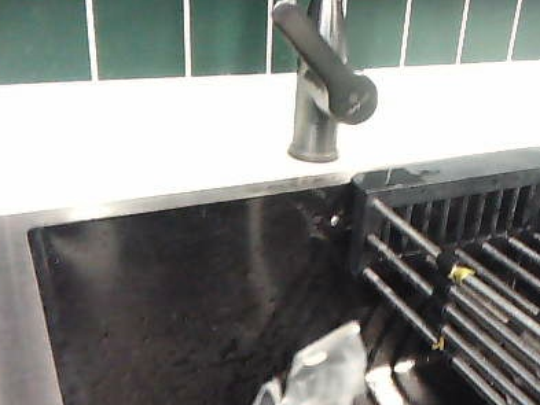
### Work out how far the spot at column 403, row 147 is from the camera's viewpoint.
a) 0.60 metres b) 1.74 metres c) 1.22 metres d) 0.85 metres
a

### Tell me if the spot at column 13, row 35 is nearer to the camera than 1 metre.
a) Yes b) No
a

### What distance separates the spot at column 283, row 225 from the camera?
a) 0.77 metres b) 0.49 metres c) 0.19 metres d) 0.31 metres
b

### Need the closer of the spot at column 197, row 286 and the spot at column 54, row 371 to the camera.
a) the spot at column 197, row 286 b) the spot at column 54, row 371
b

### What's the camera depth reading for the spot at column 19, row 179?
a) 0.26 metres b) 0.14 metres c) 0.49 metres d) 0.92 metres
c

